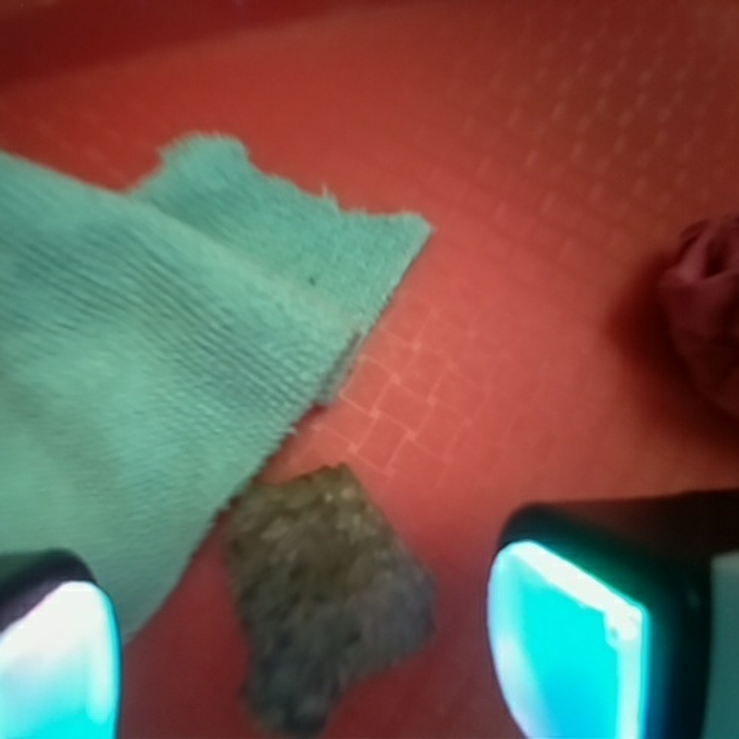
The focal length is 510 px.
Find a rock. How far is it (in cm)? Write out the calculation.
Pixel: (330, 593)
Edges: (236, 614), (435, 585)
Span in the image = sqrt((435 - 236)^2 + (614 - 585)^2) = 201 px
Real span: about 5.1 cm
Distance = focal length * real span / span in the image = 510 * 5.1 / 201 = 12.9 cm
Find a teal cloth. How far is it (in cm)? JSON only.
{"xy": [71, 370], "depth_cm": 13.2}
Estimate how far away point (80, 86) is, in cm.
14.6
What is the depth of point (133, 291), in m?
0.130
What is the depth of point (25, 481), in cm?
13.1
